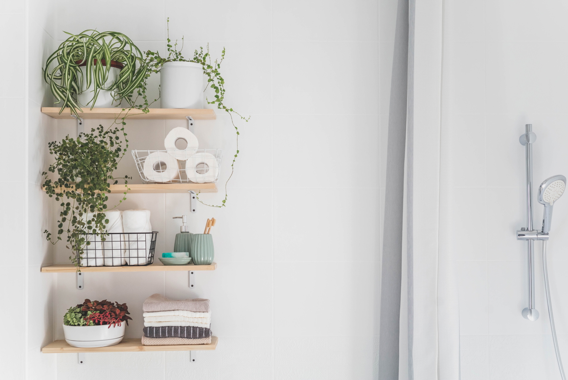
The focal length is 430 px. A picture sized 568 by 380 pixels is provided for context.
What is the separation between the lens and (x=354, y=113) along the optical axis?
1.51m

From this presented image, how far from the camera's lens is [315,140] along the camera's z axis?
151 cm

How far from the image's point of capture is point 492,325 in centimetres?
149

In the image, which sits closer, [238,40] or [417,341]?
[417,341]

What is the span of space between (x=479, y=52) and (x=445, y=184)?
0.69 meters

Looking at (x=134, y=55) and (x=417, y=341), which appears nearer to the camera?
(x=417, y=341)

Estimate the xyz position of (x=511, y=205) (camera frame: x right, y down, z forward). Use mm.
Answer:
(798, 55, 1510)

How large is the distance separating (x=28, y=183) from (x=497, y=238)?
153 centimetres

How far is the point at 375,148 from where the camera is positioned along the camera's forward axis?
151 cm

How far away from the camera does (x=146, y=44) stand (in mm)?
1500

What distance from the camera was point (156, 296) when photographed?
1.41m

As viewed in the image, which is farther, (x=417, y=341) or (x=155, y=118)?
(x=155, y=118)

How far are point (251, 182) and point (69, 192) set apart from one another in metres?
0.57

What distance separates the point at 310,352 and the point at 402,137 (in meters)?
0.79

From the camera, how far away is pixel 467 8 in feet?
4.99

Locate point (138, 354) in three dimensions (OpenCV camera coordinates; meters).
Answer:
(-0.49, 0.56, 1.46)

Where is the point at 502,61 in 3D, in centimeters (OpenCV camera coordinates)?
(77, -45, 152)

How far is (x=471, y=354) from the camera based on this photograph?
1.49 metres

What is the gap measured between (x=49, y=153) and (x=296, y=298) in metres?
0.96

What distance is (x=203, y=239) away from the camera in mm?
1379

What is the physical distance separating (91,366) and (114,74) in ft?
3.20
